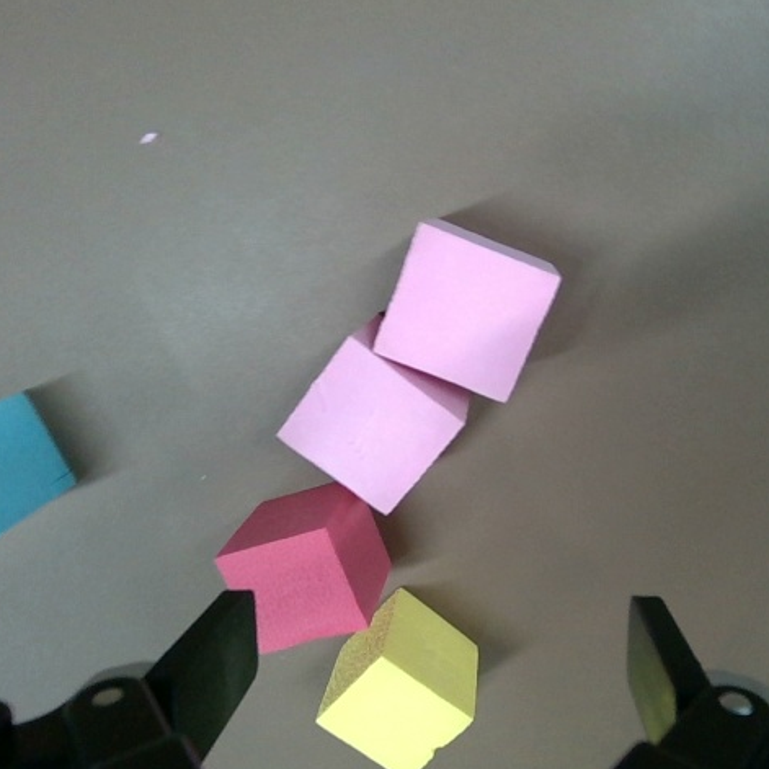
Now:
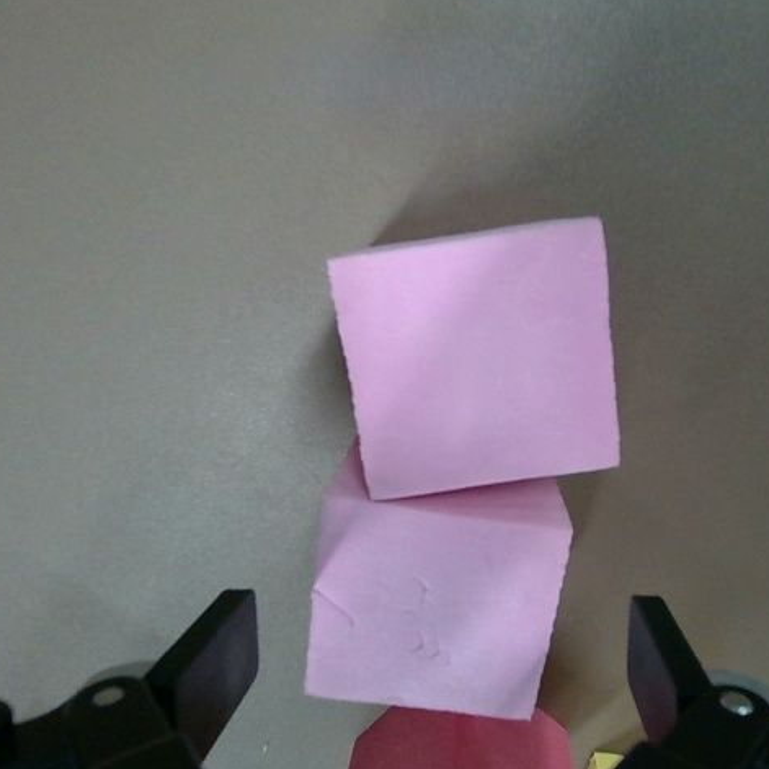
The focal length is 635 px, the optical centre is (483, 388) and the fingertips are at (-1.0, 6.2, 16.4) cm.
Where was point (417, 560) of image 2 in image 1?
[377, 396]
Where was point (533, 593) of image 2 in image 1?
[426, 446]
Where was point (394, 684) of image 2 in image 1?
[326, 456]
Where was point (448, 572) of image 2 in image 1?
[389, 411]
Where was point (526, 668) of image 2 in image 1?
[399, 486]
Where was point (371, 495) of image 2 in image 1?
[373, 348]
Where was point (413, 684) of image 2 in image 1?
[337, 461]
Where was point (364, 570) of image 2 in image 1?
[347, 386]
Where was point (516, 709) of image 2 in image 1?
[382, 505]
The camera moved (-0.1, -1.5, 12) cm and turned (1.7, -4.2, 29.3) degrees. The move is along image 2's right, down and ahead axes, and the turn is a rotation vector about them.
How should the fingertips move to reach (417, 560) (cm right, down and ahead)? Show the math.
In image 1: (377, 396)
Lens distortion: small
Without the rotation = (377, 396) rotated by (-1.7, 4.2, -29.3) degrees = (444, 453)
Disparity in y = 453 - 560 = -107 px
Pixels from centre = 453 - 388 = 65 px
Depth = (focal length · move down - pixels from centre · move ahead) / disparity = (635 · (-1.5) - 65 · 12) / (-107) = (-952.5 - 780) / (-107) = -1732.5 / (-107) = 16.2 cm
Right of the camera = (x - centre x) · depth / focal length = (417 - 483) · 16.2 / 635 = -1.7 cm
Down from the camera = (y - centre y) · depth / focal length = (560 - 388) · 16.2 / 635 = 4.4 cm
From the fingertips = (right, down, depth) - fingertips = (-1.7, 4.4, 16.2) - (-1.0, 6.2, 16.4) = (-0.7, -1.8, -0.2) cm
Between the fingers? no
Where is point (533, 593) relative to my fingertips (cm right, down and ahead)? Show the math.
In image 1: (426, 446)
Lens distortion: small
Without the rotation = (426, 446) rotated by (-1.7, 4.2, -29.3) degrees = (511, 473)
Disparity in y = 473 - 593 = -120 px
Pixels from centre = 473 - 388 = 85 px
Depth = (focal length · move down - pixels from centre · move ahead) / disparity = (635 · (-1.5) - 85 · 12) / (-120) = (-952.5 - 1020) / (-120) = -1972.5 / (-120) = 16.4 cm
Right of the camera = (x - centre x) · depth / focal length = (533 - 483) · 16.4 / 635 = 1.3 cm
Down from the camera = (y - centre y) · depth / focal length = (593 - 388) · 16.4 / 635 = 5.3 cm
From the fingertips = (right, down, depth) - fingertips = (1.3, 5.3, 16.4) - (-1.0, 6.2, 16.4) = (2.3, -0.9, 0.0) cm
Between the fingers? maybe
